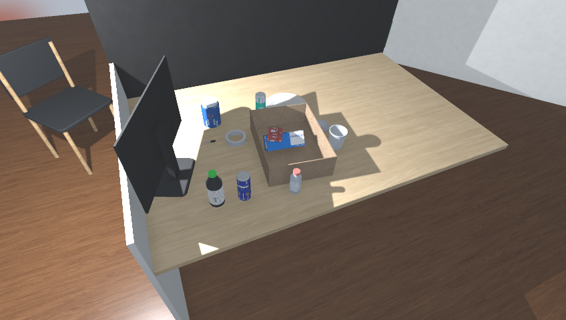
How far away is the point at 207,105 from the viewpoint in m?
1.455

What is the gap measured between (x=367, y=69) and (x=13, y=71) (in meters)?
2.365

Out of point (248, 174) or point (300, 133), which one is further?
point (300, 133)

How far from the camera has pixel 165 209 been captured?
1197 mm

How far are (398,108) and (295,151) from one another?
0.730 metres

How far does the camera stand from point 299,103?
5.696 feet

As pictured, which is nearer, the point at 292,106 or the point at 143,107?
the point at 143,107

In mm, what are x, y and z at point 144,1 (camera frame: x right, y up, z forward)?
(-652, 750, 1415)

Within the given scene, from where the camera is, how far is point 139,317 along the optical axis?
5.440 feet

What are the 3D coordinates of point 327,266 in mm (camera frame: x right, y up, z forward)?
(283, -679, 1916)

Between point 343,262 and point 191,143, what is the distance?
47.81 inches

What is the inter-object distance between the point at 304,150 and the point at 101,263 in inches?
57.53

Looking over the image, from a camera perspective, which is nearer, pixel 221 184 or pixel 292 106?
pixel 221 184

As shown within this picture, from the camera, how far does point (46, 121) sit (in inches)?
81.49

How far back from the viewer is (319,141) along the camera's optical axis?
1452 millimetres

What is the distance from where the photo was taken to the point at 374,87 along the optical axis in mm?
1907

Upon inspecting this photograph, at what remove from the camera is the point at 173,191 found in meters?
1.251
